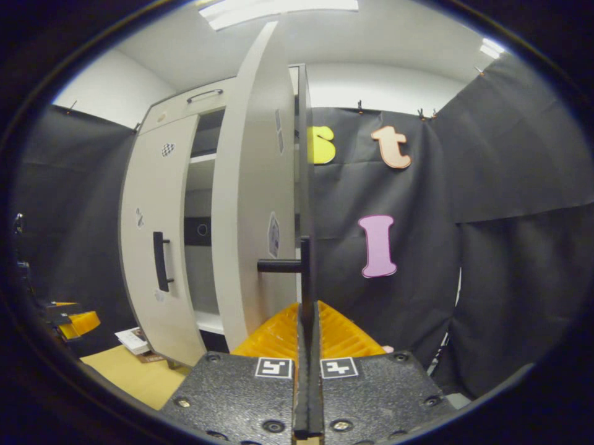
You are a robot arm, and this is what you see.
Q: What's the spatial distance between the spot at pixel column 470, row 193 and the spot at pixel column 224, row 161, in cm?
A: Estimated: 101.0 cm.
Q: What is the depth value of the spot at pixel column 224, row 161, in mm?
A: 97 mm from the camera.
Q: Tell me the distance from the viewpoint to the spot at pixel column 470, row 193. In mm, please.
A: Close to 646 mm.
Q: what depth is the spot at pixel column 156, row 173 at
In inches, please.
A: Maybe 15.3 in.
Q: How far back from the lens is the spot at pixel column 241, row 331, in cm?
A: Its depth is about 9.1 cm.
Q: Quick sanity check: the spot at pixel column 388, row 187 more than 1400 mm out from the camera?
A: No
